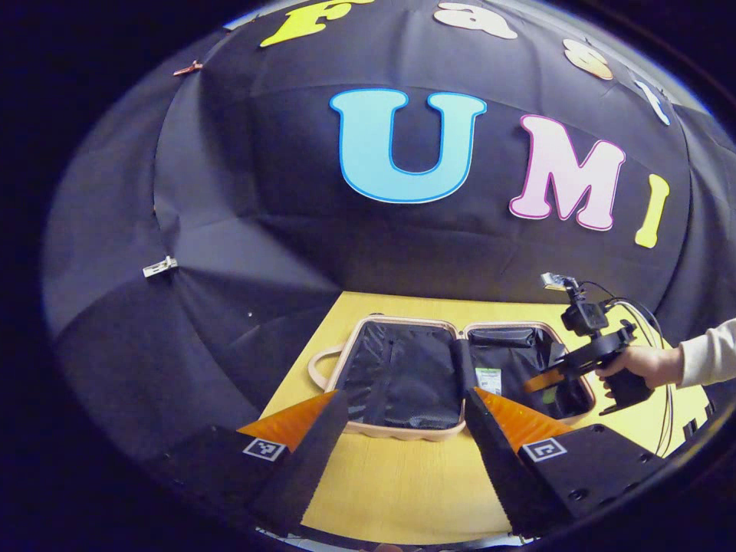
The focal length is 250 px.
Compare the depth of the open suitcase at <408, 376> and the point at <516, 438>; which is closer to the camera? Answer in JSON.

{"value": "point at <516, 438>"}

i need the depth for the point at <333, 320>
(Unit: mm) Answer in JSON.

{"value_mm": 650}

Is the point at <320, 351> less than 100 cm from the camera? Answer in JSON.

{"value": true}

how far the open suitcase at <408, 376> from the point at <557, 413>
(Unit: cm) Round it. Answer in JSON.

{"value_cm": 31}

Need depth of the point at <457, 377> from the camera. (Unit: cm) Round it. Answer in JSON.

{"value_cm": 39}

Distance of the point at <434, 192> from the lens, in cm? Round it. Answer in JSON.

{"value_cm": 48}

